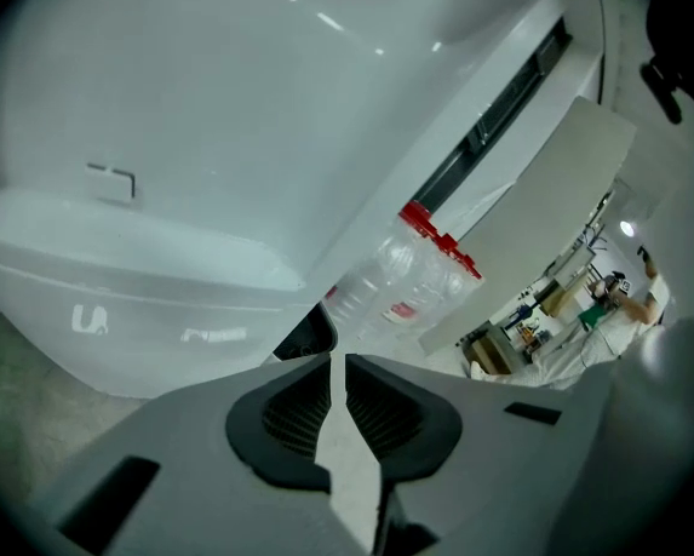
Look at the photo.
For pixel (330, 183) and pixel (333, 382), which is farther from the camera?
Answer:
Pixel (333, 382).
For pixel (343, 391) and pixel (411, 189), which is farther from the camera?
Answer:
Pixel (343, 391).
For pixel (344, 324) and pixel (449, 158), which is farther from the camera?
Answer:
Pixel (449, 158).
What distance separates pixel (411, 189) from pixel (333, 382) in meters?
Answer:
About 0.586 m.
